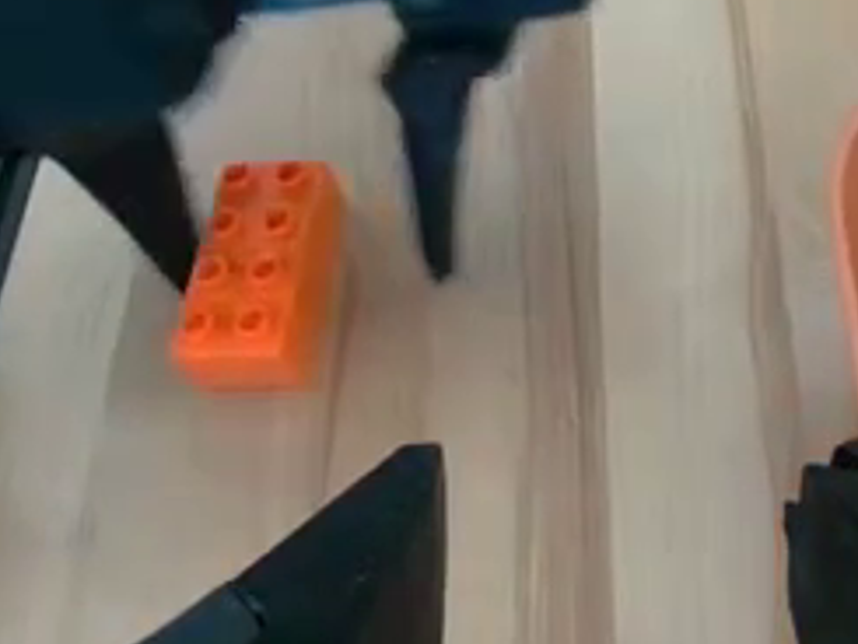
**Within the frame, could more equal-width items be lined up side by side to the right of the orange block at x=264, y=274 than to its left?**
yes

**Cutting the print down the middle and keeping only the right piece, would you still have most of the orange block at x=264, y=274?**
no

